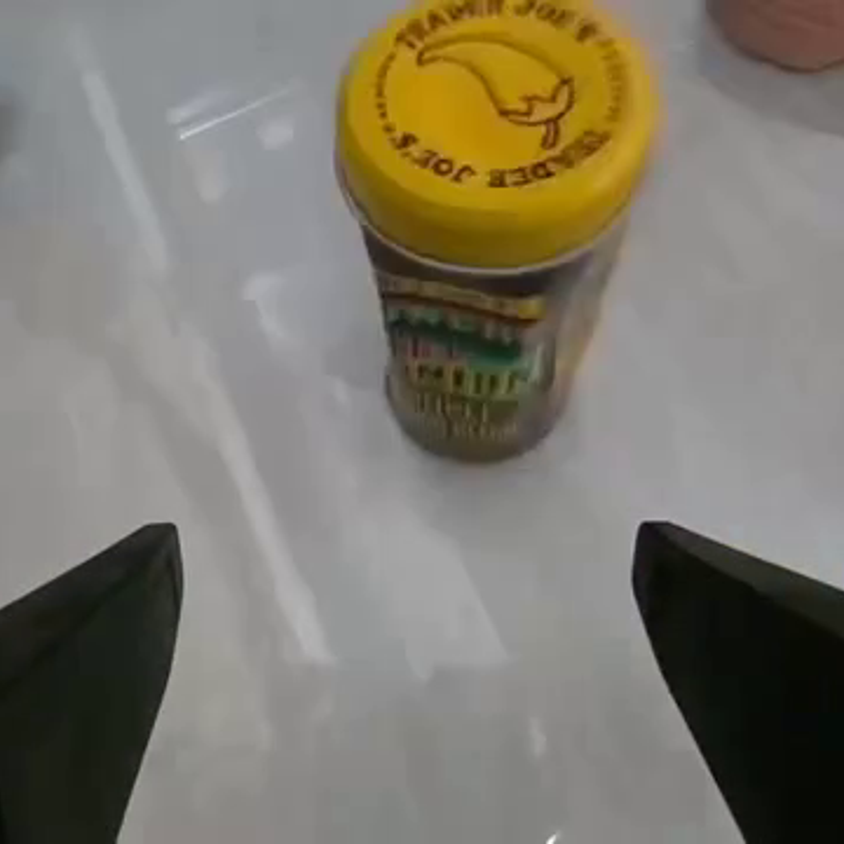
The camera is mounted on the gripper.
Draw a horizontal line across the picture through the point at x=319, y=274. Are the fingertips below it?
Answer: yes
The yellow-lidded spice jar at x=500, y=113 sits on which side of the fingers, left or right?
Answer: right
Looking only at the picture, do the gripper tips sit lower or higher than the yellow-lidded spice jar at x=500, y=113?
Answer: lower
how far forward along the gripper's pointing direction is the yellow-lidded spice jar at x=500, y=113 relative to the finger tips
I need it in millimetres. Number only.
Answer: 23
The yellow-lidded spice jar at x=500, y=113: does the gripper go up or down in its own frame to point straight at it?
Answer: up
